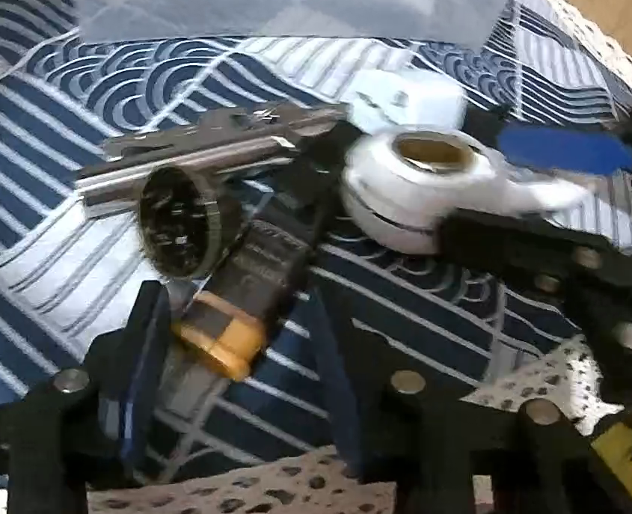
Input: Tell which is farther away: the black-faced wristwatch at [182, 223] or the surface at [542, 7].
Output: The surface at [542, 7].
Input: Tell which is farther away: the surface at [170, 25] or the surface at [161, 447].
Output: The surface at [170, 25].
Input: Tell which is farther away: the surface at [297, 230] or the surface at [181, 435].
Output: The surface at [297, 230].
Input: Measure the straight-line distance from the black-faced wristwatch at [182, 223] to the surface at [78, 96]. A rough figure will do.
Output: 8 centimeters.
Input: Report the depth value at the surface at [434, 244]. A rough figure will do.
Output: 14 centimeters.
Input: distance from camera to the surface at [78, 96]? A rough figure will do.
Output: 15 centimeters.
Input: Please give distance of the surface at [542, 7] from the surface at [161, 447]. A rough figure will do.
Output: 48 centimeters.
